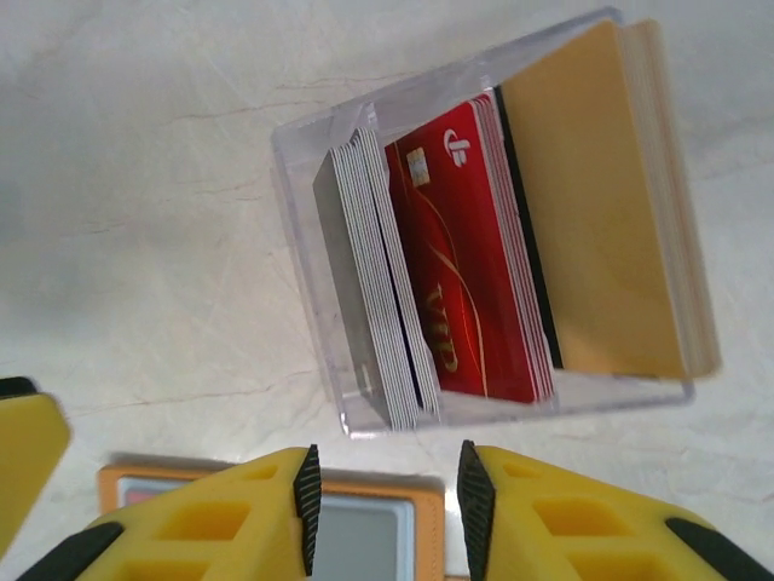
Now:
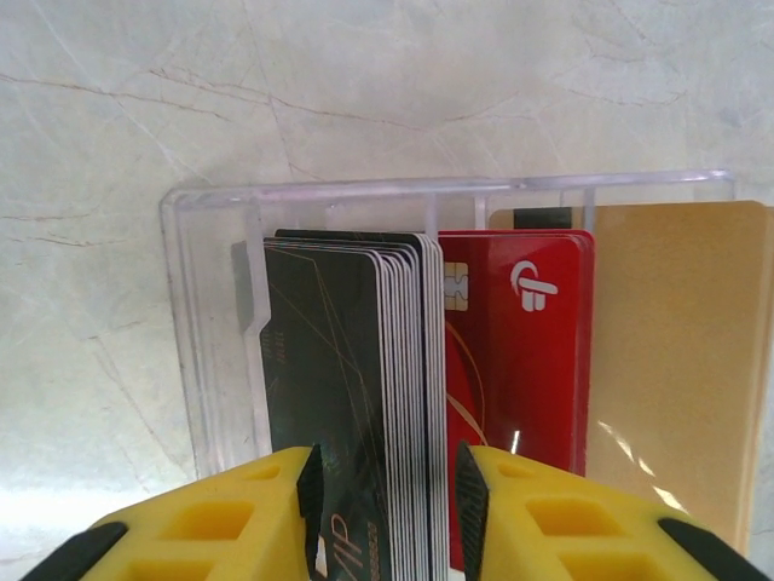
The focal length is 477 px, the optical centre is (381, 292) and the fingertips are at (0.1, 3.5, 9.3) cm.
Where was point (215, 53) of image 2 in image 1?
[310, 64]
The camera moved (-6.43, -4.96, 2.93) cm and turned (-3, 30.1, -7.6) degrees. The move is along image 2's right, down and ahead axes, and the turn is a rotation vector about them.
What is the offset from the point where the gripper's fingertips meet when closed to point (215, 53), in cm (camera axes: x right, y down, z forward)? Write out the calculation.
In image 1: (310, 64)
Lens distortion: small
Without the rotation = (310, 64) rotated by (3, -30.1, 7.6) degrees = (41, -58)
Parallax in x = 41 − 215 = -174 px
Pixels from centre = 41 − 381 = -340 px
Depth = (focal length × move right − pixels from centre × move ahead) ÷ parallax = (477 × (-6.43) − (-340) × 2.93) ÷ (-174) = (-3067.11 − (-996.2)) ÷ (-174) = -2070.91 ÷ (-174) = 11.9 cm
Right of the camera = (x − centre x) × depth ÷ focal length = (215 − 381) × 11.9 ÷ 477 = -4.1 cm
Down from the camera = (y − centre y) × depth ÷ focal length = (53 − 292) × 11.9 ÷ 477 = -6.0 cm
From the fingertips = (right, down, depth) − fingertips = (-4.1, -6.0, 11.9) − (0.1, 3.5, 9.3) = (-4.2, -9.5, 2.6) cm
Would the fingertips close on that exact spot? no
